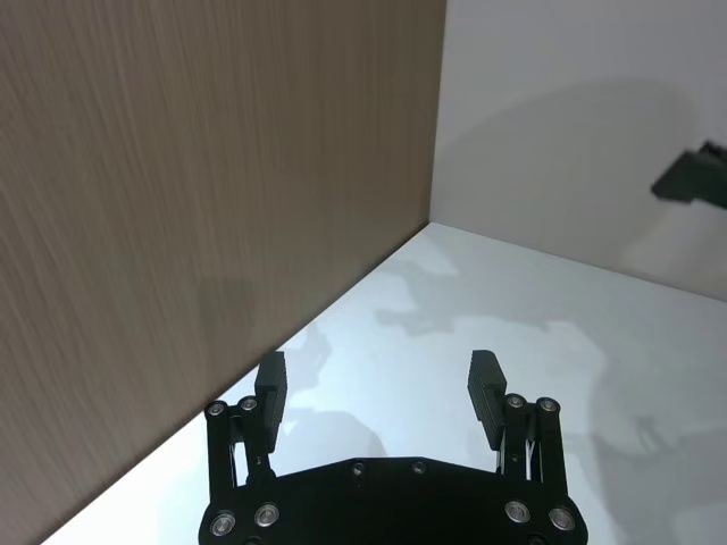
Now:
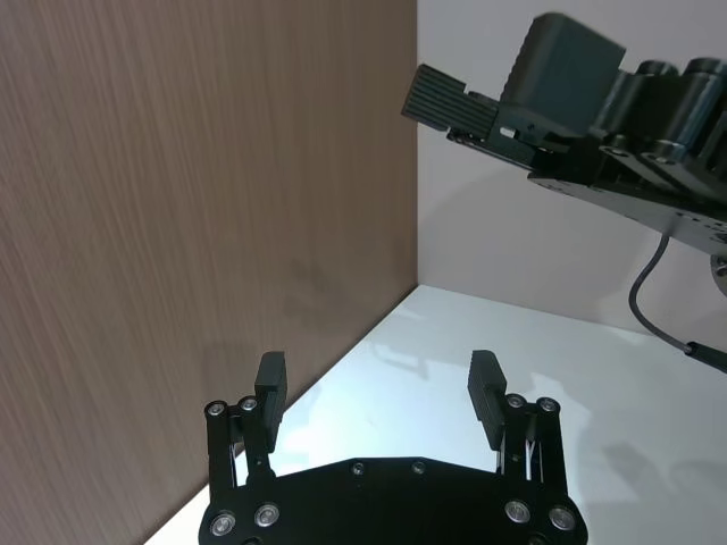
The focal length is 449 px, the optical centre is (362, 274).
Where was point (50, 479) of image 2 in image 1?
[31, 396]
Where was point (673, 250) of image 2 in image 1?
hidden
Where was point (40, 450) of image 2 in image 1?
[17, 364]
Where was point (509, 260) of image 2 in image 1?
[530, 200]
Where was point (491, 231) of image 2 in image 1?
[514, 166]
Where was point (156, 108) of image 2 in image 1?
out of view
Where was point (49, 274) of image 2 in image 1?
[18, 164]
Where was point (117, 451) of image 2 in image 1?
[105, 371]
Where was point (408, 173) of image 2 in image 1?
[429, 96]
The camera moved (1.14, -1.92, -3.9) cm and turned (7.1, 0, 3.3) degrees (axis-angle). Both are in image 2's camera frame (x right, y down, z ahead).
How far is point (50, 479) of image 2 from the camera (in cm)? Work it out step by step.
Same point in image 1: (31, 396)
Lens distortion: small
Without the rotation = (31, 396) rotated by (-7.1, 0, -3.3) degrees = (25, 478)
Disparity in x = 25 - 50 = -25 px
Pixels from centre = 25 - 362 = -337 px
Depth = (focal length * move right - pixels from centre * move ahead) / disparity = (449 * 1.14 - (-337) * (-3.9)) / (-25) = (511.86 - 1314.3) / (-25) = -802.44 / (-25) = 32.1 cm
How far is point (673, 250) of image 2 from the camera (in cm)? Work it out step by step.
Same point in image 1: hidden, so can't triangulate
Depth: about 58.7 cm
